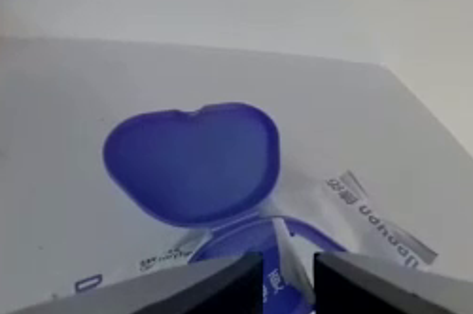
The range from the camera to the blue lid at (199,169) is 16 centimeters.
